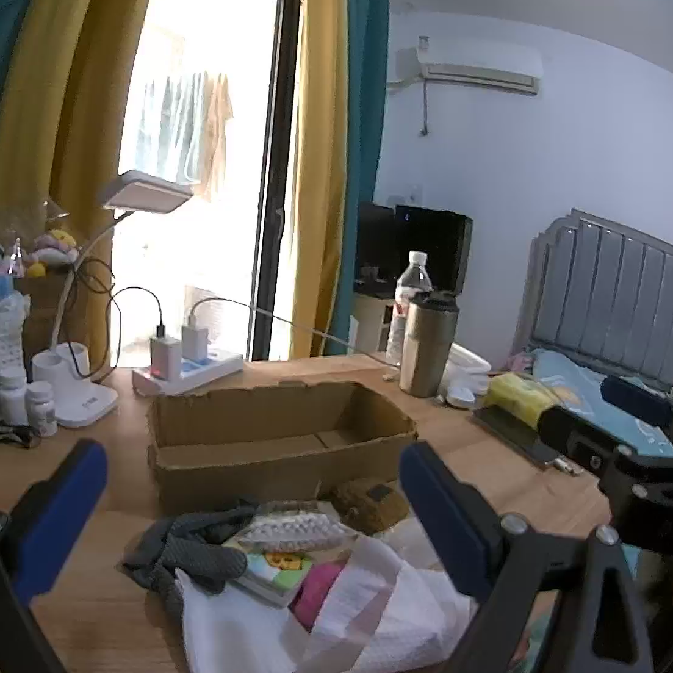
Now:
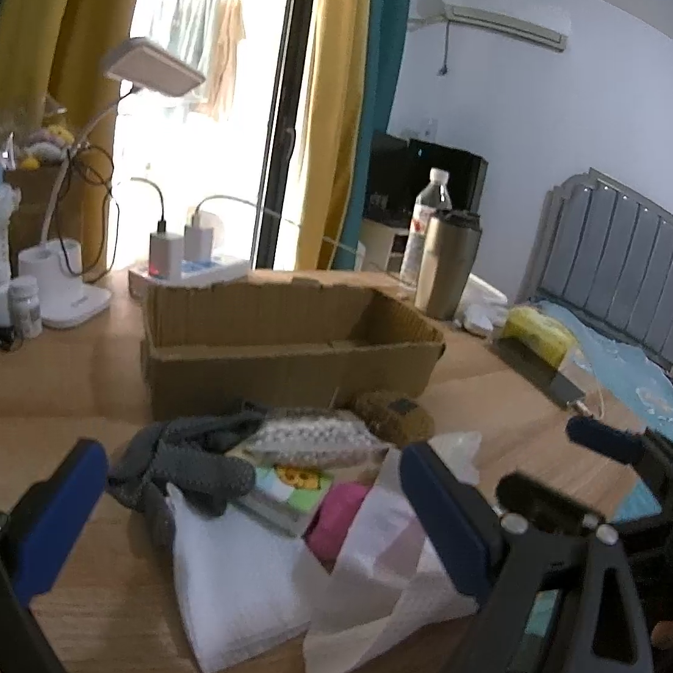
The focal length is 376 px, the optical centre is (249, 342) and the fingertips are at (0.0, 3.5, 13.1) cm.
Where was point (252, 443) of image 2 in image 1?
[244, 535]
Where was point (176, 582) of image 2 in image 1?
[185, 644]
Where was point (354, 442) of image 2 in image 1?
[328, 532]
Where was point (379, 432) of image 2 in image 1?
[356, 517]
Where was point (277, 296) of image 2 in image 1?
[266, 398]
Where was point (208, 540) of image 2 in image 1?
[211, 612]
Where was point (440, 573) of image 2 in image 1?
[394, 633]
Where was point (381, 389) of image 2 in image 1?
[359, 478]
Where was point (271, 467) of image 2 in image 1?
[261, 553]
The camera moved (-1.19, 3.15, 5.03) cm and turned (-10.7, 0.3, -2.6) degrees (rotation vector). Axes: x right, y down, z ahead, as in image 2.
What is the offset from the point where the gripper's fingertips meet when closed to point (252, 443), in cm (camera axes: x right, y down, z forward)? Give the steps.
In image 1: (244, 535)
Lens distortion: too large to triangulate
Depth by eye ≈ 21.7 cm
Right of the camera ≈ 0.2 cm
Down from the camera ≈ 6.0 cm
Offset = (right, down, depth) − fingertips = (0.2, 6.0, 21.7) − (0.0, 3.5, 13.1) = (0.2, 2.5, 8.6) cm
Would the fingertips close on that exact spot? no
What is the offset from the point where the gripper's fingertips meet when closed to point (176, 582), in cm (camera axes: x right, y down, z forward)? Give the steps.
In image 1: (185, 644)
Lens distortion: too large to triangulate
Depth by eye ≈ 15.5 cm
Right of the camera ≈ -3.6 cm
Down from the camera ≈ 11.9 cm
Offset = (right, down, depth) − fingertips = (-3.6, 11.9, 15.5) − (0.0, 3.5, 13.1) = (-3.6, 8.4, 2.4) cm
Would the fingertips close on that exact spot? no
